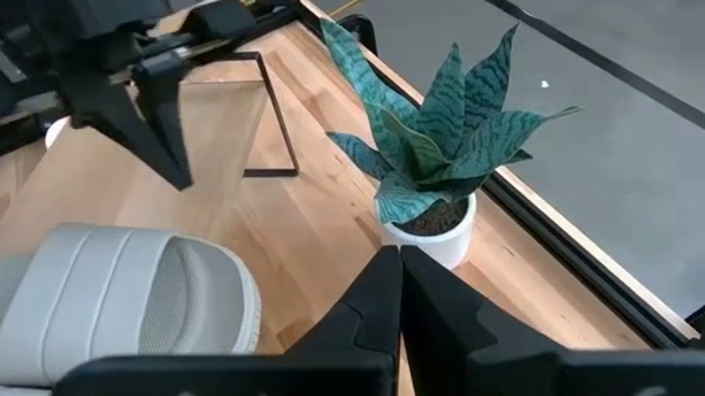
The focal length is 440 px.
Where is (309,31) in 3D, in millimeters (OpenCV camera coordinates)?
(-74, -288, 746)

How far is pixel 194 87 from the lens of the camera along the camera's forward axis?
45.1 centimetres

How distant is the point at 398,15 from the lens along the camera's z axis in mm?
2427

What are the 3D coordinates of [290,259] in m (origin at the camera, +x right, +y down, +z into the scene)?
(-0.068, 0.068, 0.484)

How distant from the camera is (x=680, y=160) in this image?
1.643 meters

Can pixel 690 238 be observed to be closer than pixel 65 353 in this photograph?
No

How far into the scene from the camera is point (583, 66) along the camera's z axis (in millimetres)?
2028

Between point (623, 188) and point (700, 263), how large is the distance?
1.142 ft

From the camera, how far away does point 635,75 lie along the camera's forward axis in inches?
76.74

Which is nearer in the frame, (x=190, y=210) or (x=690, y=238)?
(x=190, y=210)

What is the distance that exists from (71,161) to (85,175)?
2.6 centimetres

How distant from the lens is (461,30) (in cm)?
228.6

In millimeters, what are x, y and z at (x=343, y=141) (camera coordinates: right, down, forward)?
(-7, -42, 324)

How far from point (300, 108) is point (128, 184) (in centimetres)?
30.2

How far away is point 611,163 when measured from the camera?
1.679 m

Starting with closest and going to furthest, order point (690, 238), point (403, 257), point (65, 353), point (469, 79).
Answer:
point (403, 257) → point (65, 353) → point (469, 79) → point (690, 238)

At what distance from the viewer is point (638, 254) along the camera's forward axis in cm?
144.0

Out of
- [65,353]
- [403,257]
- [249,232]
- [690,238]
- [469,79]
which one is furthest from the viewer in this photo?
[690,238]

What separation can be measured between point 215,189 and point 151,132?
9.2 centimetres

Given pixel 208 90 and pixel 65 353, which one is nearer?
pixel 65 353

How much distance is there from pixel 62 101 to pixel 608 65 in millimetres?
2310

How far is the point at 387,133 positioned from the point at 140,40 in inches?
7.37

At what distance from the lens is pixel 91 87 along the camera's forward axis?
251 mm
